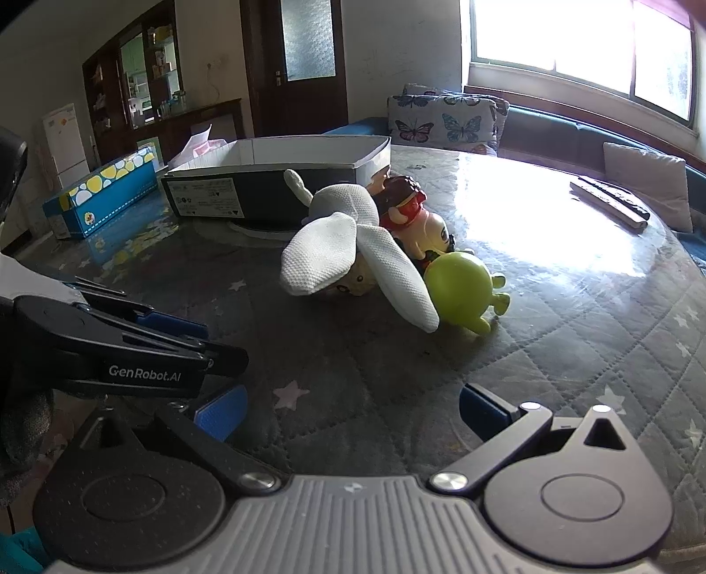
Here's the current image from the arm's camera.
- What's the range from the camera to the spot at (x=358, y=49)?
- 167.6 cm
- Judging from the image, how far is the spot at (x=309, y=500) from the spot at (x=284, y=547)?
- 1.2 cm
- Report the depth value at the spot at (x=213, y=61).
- 201.2 cm
